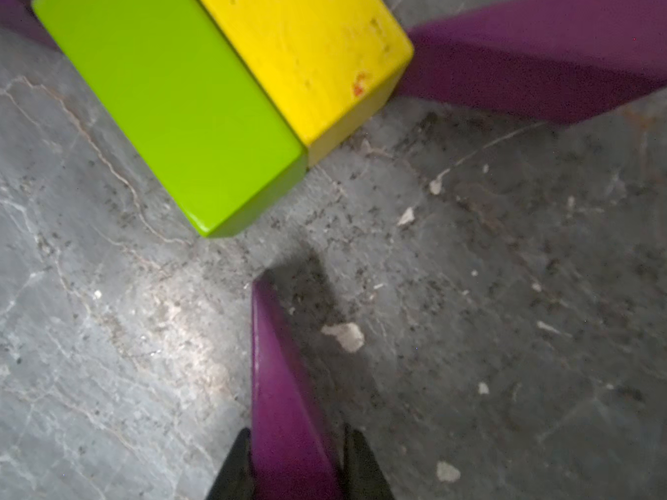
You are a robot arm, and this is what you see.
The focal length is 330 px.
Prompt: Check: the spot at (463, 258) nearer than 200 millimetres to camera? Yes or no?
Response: yes

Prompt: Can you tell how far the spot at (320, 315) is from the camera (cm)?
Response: 10.2 centimetres

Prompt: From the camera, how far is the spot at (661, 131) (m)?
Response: 0.107 metres

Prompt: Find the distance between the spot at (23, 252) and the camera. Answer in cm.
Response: 9.5 centimetres

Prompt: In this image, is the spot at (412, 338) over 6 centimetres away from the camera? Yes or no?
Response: yes

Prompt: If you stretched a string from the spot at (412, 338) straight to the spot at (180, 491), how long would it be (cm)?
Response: 8.6 centimetres

